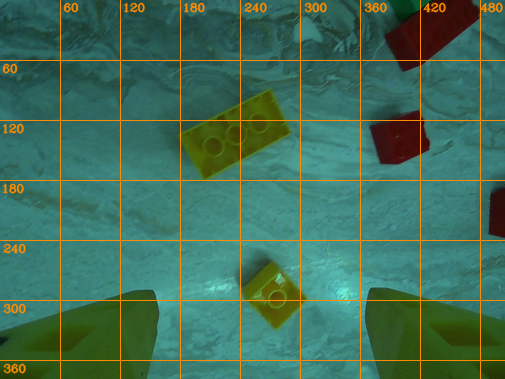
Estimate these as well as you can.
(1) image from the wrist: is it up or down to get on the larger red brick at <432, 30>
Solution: up
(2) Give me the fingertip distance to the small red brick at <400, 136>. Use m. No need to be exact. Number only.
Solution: 0.18
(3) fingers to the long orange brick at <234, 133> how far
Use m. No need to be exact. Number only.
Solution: 0.12
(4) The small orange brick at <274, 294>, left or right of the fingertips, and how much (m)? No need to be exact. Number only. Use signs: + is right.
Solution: +0.01
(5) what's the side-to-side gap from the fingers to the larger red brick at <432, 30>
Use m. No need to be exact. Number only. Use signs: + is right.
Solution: +0.12
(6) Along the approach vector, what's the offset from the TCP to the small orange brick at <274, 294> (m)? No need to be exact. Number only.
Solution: 0.09
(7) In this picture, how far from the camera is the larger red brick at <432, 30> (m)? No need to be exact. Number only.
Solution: 0.22
